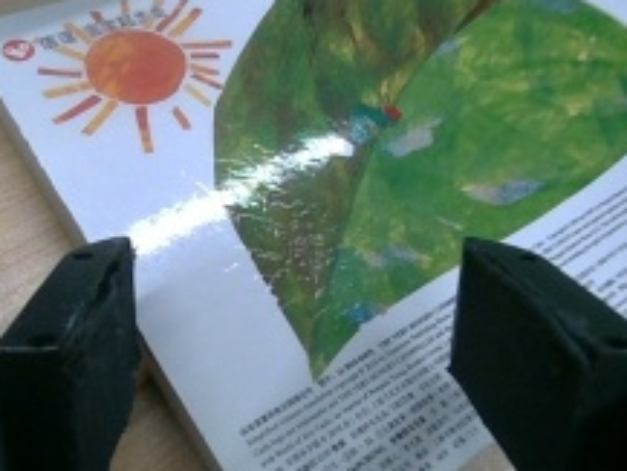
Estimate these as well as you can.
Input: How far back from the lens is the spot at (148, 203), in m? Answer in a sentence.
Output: The camera is separated from the spot at (148, 203) by 0.126 metres.
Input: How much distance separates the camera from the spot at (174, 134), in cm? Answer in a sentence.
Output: The camera sees the spot at (174, 134) at a depth of 13.7 centimetres.
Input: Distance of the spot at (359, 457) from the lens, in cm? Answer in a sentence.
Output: The depth of the spot at (359, 457) is 11.1 centimetres.
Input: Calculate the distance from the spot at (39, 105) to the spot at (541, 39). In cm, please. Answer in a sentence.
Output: In the real scene, the spot at (39, 105) and the spot at (541, 39) are separated by 13.5 centimetres, point to point.
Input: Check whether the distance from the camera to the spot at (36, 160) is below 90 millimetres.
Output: No
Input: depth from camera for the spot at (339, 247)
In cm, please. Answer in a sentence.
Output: From the viewpoint of this photo, the spot at (339, 247) is 13.2 centimetres away.
